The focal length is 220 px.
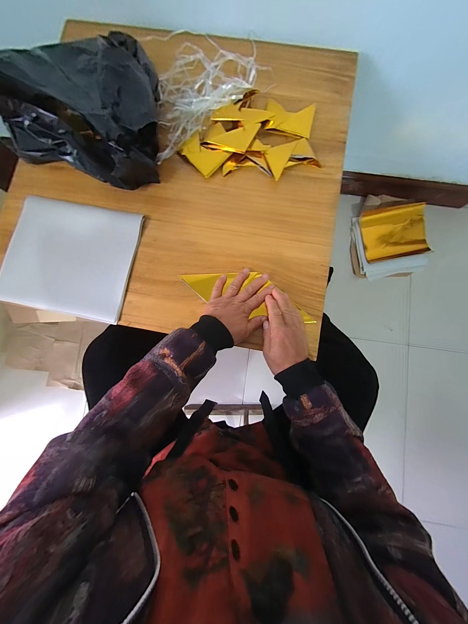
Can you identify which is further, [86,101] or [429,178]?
[429,178]

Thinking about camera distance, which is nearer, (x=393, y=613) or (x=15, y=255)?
(x=393, y=613)

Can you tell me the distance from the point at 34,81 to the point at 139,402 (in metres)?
0.561

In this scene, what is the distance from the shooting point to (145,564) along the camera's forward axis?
16.0 cm

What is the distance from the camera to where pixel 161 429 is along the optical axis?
0.301m

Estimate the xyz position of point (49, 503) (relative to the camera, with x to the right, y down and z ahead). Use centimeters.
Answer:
(-15.0, 15.6, 18.1)

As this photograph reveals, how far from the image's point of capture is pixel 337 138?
0.447m

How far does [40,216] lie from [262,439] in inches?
23.83

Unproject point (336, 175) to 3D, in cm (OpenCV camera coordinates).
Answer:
(20.3, -27.0, 43.8)

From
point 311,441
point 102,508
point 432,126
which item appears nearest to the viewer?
point 102,508

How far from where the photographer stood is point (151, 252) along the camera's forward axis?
0.435 meters

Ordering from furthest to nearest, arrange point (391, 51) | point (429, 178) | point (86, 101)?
point (429, 178) → point (391, 51) → point (86, 101)

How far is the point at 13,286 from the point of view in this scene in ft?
1.379

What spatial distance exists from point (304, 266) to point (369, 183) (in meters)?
0.827

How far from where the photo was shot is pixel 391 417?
0.830 metres

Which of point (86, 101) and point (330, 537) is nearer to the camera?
point (330, 537)

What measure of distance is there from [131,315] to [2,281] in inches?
10.13

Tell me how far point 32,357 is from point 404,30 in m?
1.542

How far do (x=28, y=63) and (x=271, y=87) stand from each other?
17.63 inches

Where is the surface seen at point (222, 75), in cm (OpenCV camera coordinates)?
(-2.3, -47.3, 44.4)

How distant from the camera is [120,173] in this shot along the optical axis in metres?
0.388

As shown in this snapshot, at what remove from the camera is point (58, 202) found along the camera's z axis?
0.431 m

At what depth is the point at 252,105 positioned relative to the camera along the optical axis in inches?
18.41
